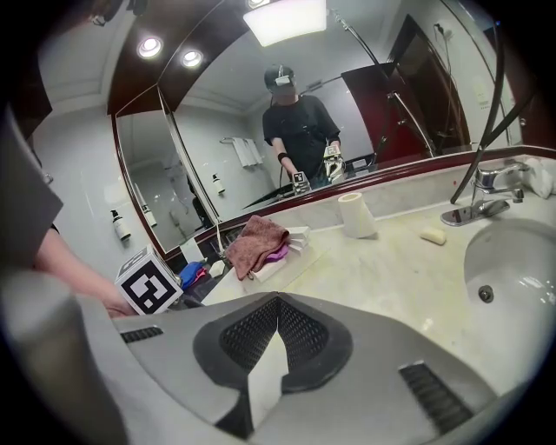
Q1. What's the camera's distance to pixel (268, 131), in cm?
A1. 93.9

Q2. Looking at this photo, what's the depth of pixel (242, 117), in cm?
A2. 159.7

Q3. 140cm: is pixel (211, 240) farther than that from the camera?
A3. no

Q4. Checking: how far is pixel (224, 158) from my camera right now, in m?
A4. 1.192

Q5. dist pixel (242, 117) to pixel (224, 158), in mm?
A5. 1014

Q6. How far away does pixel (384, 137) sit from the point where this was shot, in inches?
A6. 41.1

